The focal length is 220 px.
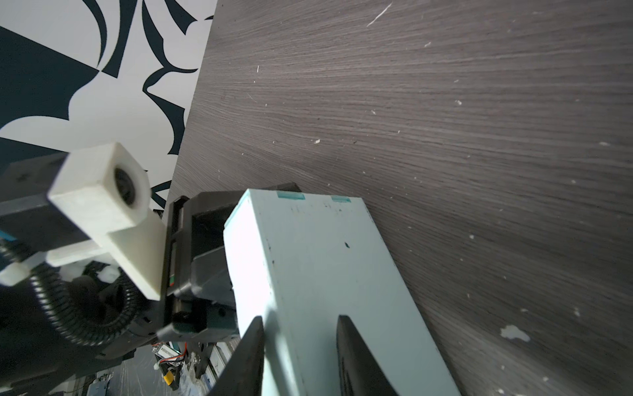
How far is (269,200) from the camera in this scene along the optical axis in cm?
12.0

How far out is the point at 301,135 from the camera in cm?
24.7

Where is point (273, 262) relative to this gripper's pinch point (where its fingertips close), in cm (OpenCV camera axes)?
(-1.2, -2.4, 0.6)

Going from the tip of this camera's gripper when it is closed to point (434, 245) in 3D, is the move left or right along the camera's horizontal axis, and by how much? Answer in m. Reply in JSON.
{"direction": "right", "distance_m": 0.089}

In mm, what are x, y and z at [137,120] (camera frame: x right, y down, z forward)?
(-375, -170, 506)

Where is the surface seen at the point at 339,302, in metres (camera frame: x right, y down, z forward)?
(0.018, 0.047, 0.108)

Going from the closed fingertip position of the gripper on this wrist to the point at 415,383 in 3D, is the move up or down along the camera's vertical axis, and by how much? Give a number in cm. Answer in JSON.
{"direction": "down", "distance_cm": 3.6}

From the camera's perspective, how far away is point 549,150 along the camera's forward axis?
4.65 inches

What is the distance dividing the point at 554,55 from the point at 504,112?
1.26 inches

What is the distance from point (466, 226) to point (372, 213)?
62 mm

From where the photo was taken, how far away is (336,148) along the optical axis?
8.38 inches

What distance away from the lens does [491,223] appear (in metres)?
0.130

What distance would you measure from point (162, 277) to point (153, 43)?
54.8 cm

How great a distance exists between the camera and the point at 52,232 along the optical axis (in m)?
0.093

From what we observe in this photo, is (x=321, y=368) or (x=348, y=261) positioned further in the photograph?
(x=348, y=261)

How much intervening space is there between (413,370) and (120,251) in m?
0.161

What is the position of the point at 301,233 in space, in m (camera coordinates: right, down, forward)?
(-0.001, 0.017, 0.119)

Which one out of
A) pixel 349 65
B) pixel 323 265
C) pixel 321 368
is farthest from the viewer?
pixel 349 65

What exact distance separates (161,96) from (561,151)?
0.650m

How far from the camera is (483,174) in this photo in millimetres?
135

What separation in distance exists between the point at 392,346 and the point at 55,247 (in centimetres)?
16.6

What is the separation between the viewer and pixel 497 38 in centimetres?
14.0

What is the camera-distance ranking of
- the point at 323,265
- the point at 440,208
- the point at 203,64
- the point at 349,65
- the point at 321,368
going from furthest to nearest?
the point at 203,64 > the point at 349,65 > the point at 440,208 > the point at 323,265 > the point at 321,368

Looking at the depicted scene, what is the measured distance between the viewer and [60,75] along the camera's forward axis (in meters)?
0.410

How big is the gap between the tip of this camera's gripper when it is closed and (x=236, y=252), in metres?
0.050

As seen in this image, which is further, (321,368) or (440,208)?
(440,208)

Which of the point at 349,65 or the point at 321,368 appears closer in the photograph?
the point at 321,368
